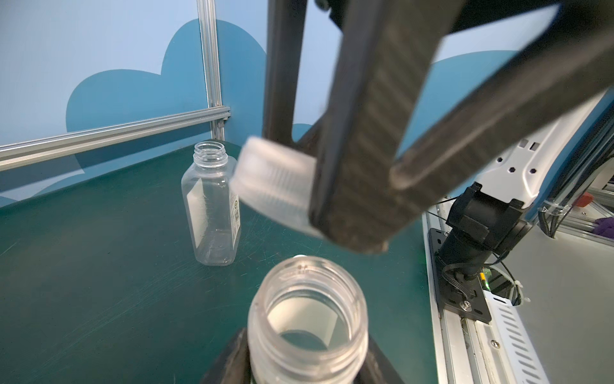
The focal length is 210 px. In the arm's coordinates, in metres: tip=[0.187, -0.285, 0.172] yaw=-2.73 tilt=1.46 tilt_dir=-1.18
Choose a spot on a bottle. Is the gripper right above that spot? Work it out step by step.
Bottle: pixel (209, 199)
Where the gripper would land: below the picture
Gap right in the picture ≈ -0.105 m
Gap up in the picture ≈ 0.169 m
Picture right, in the arm's axes = (cos(yaw), sin(yaw)) = (cos(-2.73), sin(-2.73)) = (-0.916, -0.400)
Picture up, in the arm's axes = (-sin(yaw), cos(yaw)) = (0.400, -0.916)
Move = gap right × picture right + gap up × picture up = -0.105 × (-0.916, -0.400) + 0.169 × (0.400, -0.916) = (0.164, -0.113) m
Goal = tip + move = (0.187, -0.285) + (0.164, -0.113) = (0.351, -0.398) m
Length of the move = √(0.164² + (-0.113)²) = 0.199 m
Lined up (within 0.02 m)? 0.199 ≥ 0.02, so no
